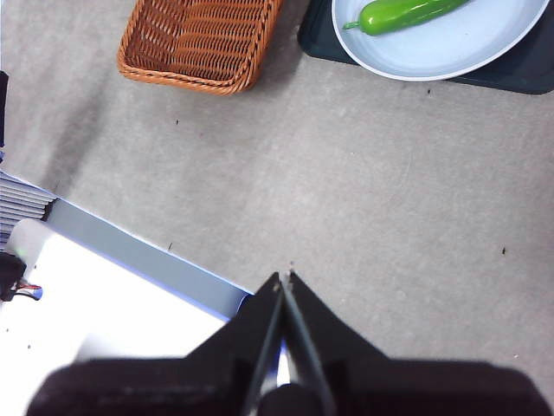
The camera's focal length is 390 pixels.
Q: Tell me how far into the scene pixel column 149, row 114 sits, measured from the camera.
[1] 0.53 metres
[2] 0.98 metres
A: [1]
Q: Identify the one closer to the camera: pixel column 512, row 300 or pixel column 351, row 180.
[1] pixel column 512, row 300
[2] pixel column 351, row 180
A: [1]
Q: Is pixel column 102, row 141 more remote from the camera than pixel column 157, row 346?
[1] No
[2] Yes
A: [2]
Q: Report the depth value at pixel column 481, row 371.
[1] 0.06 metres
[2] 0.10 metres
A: [1]
